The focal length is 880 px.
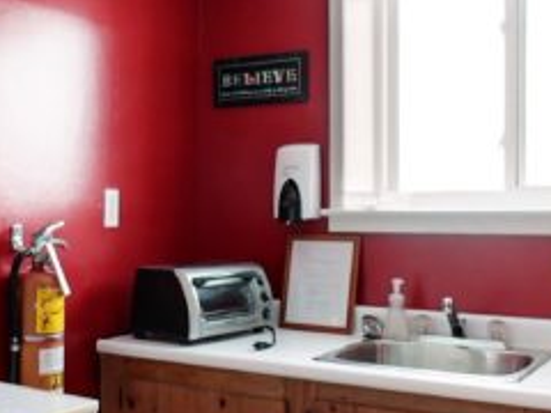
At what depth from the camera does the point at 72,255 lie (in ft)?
8.44

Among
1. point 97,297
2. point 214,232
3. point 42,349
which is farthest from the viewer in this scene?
point 214,232

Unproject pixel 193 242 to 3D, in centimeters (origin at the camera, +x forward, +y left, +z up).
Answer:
(325, 31, -13)

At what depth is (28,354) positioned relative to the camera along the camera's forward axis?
2.24 metres

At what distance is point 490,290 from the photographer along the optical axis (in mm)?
2843

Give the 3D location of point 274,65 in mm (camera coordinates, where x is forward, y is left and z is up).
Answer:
(3106, 21, 488)

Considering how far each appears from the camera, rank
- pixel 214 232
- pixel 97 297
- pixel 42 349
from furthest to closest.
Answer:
pixel 214 232 → pixel 97 297 → pixel 42 349

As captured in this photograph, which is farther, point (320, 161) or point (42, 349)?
point (320, 161)

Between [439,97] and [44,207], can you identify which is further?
[439,97]

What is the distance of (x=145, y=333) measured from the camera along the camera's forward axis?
8.65ft

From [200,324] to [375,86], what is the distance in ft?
3.58

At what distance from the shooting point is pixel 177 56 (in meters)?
3.14

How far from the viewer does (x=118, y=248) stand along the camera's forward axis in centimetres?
280

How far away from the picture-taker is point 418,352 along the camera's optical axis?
110 inches

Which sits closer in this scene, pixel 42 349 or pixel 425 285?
pixel 42 349

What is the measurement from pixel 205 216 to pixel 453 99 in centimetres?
93

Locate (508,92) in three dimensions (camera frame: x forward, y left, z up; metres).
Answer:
(2.98, -0.70, 0.36)

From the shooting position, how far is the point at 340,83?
9.89 feet

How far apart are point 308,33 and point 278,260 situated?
0.78 metres

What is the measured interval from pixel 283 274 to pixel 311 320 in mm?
189

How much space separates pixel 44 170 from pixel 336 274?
3.44ft

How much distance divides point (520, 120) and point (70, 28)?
1.44 metres

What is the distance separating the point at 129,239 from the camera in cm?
286
